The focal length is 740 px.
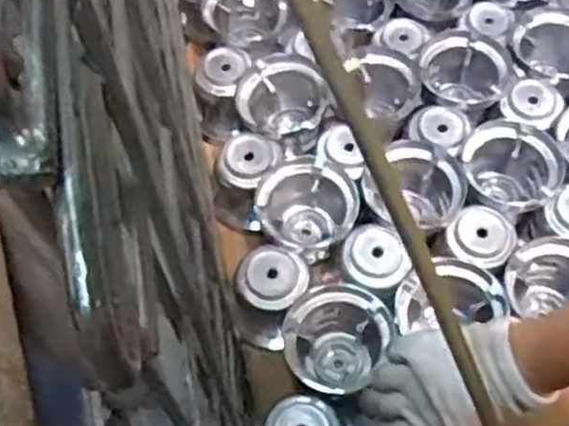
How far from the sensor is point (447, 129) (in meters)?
0.706

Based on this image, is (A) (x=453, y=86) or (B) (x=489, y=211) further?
(A) (x=453, y=86)

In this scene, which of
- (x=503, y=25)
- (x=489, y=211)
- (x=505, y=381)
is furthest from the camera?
(x=503, y=25)

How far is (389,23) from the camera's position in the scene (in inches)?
29.67

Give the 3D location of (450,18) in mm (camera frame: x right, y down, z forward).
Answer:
(175, -206, 776)

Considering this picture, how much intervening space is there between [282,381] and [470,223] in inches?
8.72

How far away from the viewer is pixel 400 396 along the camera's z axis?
530 millimetres

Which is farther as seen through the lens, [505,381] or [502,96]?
[502,96]

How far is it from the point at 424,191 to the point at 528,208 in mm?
103

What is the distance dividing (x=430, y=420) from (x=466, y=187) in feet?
0.765

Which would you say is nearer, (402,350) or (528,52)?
(402,350)

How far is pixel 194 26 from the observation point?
0.839m

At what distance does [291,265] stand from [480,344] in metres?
0.197

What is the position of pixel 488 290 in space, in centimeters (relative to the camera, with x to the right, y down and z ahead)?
(17.2, 6.5, 62.0)

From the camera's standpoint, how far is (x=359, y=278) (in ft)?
2.109

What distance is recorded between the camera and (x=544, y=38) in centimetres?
75.1

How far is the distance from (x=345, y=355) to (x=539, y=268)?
19.2cm

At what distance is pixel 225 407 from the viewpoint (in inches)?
26.24

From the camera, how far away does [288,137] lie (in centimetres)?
71.6

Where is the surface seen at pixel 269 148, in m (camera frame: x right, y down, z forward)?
(-0.014, -0.061, 0.693)

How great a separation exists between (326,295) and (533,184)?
0.250 meters

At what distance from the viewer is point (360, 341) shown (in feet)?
2.178

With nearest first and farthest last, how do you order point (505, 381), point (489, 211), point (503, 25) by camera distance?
point (505, 381)
point (489, 211)
point (503, 25)
